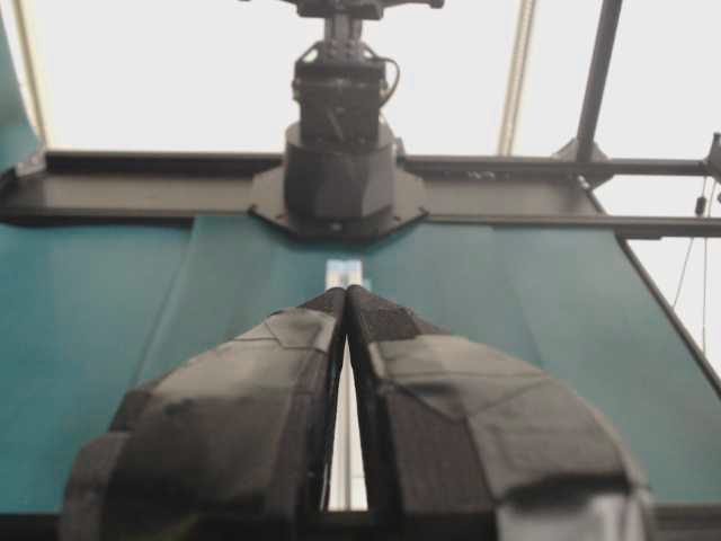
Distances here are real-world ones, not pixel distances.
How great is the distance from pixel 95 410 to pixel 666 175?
755 mm

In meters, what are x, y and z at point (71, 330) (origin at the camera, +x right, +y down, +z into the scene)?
(-0.231, 0.054, 0.600)

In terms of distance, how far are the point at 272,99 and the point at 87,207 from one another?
0.507 meters

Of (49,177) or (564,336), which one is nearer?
(564,336)

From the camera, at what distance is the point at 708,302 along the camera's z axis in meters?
0.709

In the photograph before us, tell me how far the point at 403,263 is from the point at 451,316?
0.098m

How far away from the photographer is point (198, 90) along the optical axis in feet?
3.975

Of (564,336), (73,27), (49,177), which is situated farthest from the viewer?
(73,27)

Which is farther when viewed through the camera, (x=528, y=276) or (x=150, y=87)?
(x=150, y=87)

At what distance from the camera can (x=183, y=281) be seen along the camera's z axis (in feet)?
2.172

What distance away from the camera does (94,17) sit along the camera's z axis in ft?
3.780

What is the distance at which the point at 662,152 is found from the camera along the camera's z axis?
128.4 centimetres

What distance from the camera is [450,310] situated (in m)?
0.627

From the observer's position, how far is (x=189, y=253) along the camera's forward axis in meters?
0.707

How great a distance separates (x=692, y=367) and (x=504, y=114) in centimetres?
77.1

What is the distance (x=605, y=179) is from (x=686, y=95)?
0.441 meters

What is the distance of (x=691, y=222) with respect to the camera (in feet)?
2.583

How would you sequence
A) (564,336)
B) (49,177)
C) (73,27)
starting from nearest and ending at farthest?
1. (564,336)
2. (49,177)
3. (73,27)

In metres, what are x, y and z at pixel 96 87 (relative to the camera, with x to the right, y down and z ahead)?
(-0.427, -0.304, 1.217)

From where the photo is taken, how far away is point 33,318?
0.614 m

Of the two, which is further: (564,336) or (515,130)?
(515,130)

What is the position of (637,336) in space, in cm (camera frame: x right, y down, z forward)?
(24.3, 5.9, 60.1)

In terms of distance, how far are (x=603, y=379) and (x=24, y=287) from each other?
1.671 ft
